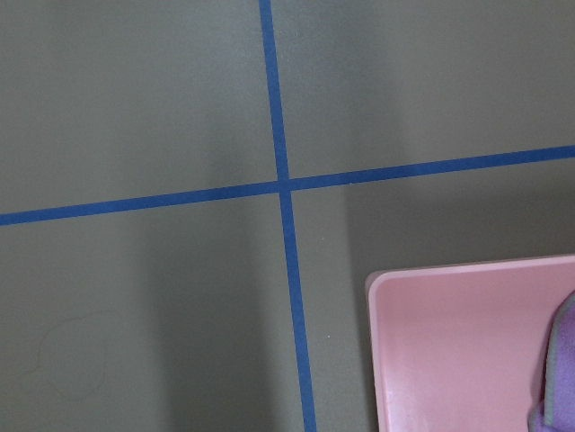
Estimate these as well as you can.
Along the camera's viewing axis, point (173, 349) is 35 cm out.
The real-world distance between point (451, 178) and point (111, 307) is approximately 31 cm.
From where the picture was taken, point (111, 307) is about 36 cm away.
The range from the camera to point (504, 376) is 33 cm.
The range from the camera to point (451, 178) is 34 cm.
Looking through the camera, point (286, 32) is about 36 cm away.
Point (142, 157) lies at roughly 36 cm from the camera.
